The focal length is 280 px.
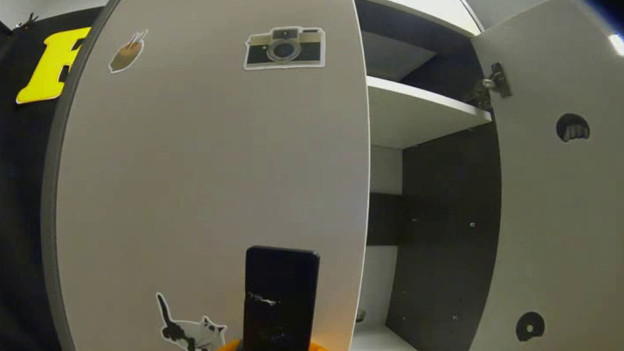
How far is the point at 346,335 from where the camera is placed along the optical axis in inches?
5.25

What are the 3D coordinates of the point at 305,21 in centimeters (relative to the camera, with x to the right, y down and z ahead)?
(0.1, -12.8, 17.5)

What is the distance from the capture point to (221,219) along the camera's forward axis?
150mm

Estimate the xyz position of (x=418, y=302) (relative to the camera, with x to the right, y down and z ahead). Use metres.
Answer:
(0.136, 0.165, 0.288)

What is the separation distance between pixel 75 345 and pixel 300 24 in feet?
1.062

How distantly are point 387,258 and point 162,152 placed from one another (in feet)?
1.102

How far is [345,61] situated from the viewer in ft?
0.552

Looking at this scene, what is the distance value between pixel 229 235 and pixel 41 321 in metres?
0.490

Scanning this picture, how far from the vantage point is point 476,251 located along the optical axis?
0.217 metres

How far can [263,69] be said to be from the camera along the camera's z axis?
16.4 cm

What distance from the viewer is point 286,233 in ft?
0.497

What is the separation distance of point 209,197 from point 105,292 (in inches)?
4.20

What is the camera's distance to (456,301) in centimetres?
22.5

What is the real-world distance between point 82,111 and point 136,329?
182 millimetres

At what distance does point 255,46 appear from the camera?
0.168 m

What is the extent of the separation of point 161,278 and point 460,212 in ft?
0.873

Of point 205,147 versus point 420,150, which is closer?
point 205,147

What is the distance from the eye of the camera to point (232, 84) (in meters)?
0.161

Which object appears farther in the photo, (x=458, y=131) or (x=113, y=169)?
(x=458, y=131)

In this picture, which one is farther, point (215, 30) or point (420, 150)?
point (420, 150)

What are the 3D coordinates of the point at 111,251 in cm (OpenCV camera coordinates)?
(-12.7, 5.1, 13.7)
